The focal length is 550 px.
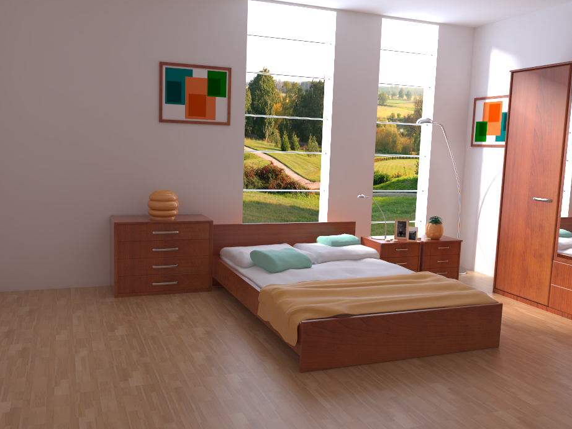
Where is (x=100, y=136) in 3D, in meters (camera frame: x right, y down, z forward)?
(-1.57, -0.66, 4.64)

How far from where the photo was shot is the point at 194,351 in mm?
3370

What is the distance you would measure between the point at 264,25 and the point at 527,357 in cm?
532

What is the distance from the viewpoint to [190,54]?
15.9 ft

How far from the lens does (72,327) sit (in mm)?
3707

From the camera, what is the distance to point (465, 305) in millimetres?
3530

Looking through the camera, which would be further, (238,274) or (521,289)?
(521,289)

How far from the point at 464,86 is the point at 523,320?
278 centimetres

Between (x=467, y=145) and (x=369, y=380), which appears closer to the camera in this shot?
(x=369, y=380)

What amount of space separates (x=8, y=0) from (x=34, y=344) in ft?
8.84

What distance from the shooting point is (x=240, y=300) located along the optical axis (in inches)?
163

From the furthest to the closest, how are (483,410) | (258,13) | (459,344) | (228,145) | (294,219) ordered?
(294,219), (258,13), (228,145), (459,344), (483,410)

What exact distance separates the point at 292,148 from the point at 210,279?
10.6 feet

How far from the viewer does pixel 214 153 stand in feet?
16.5

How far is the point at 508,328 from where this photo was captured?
4042 mm

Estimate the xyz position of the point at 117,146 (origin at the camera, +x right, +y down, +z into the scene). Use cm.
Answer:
(-145, -58, 470)

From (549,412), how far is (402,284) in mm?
1331

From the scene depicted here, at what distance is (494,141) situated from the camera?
5.67 m

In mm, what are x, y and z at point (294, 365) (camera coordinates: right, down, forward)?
(47, 881, 3201)

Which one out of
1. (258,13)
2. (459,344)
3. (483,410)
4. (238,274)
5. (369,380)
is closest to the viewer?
(483,410)

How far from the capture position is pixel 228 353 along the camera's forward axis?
3352mm

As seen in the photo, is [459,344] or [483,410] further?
[459,344]

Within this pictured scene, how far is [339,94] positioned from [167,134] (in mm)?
1734
